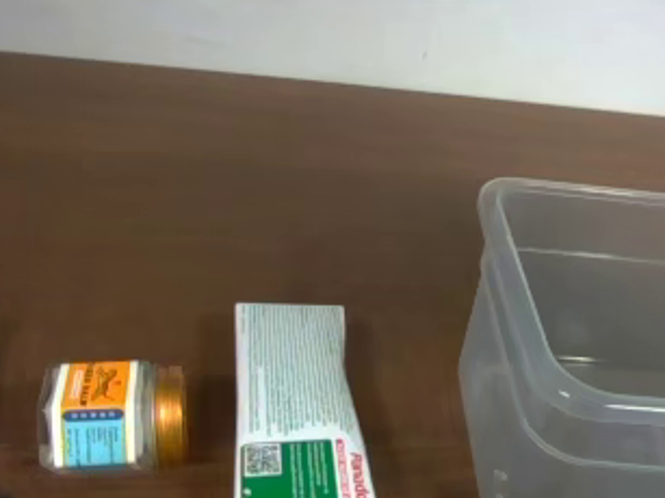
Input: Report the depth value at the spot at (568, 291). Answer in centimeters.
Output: Somewhere near 33cm.
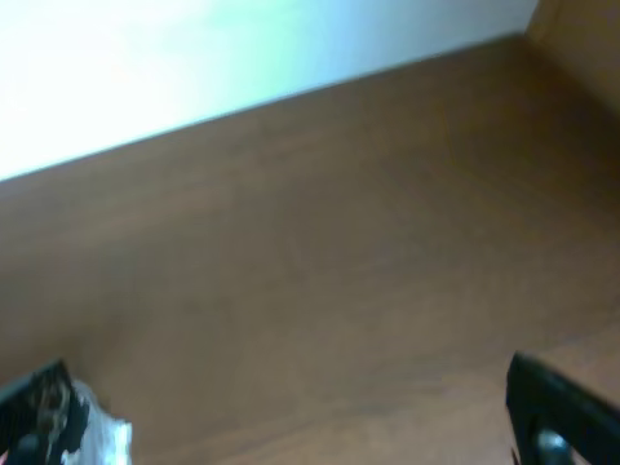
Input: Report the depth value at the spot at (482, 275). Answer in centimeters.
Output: Somewhere near 43cm.
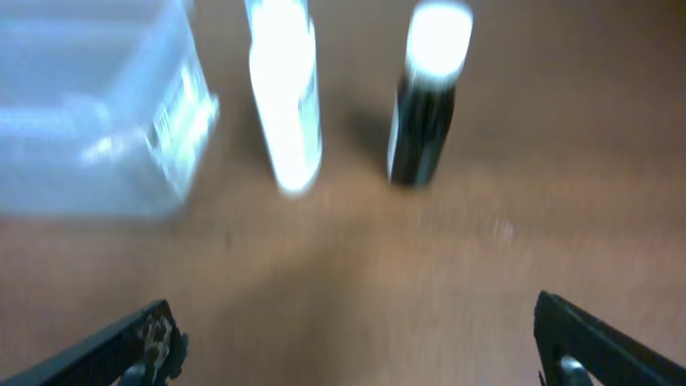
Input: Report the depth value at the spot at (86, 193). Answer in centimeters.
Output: Somewhere near 22cm.
